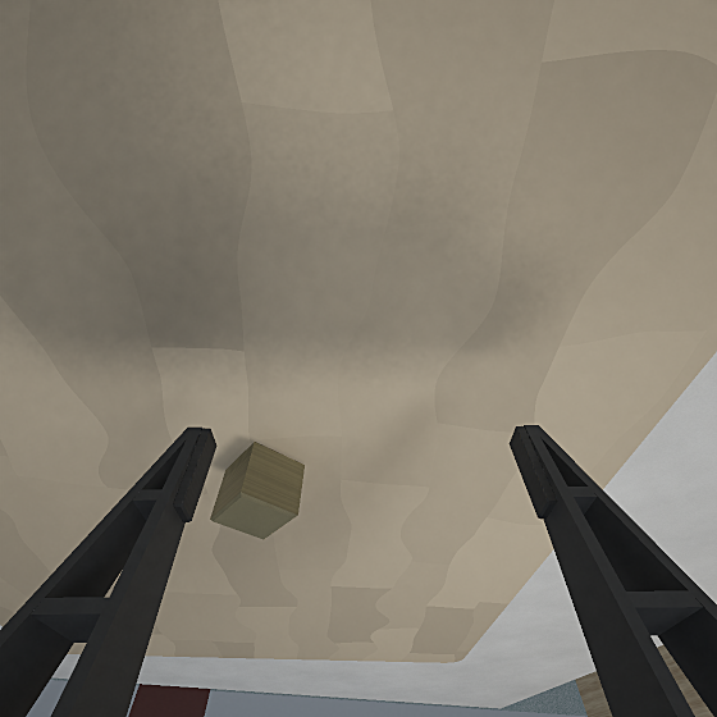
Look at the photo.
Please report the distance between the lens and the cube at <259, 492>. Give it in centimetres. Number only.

14.9

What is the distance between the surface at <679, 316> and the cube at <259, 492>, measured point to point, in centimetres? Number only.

15.8

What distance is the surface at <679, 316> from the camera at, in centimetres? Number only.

12.4

